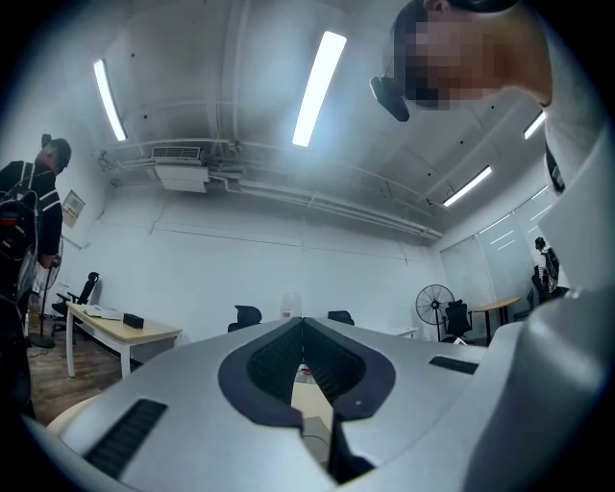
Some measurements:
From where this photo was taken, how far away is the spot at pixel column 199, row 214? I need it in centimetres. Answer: The spot at pixel column 199, row 214 sits about 215.3 centimetres away.
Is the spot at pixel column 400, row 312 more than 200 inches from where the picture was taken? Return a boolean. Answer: false
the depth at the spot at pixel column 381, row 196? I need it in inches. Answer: It's roughly 113.7 inches from the lens.
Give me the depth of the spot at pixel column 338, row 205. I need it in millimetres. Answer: Somewhere near 2381 millimetres.
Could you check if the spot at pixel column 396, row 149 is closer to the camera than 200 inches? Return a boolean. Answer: true
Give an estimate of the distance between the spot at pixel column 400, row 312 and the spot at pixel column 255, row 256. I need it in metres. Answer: They're about 2.854 metres apart.
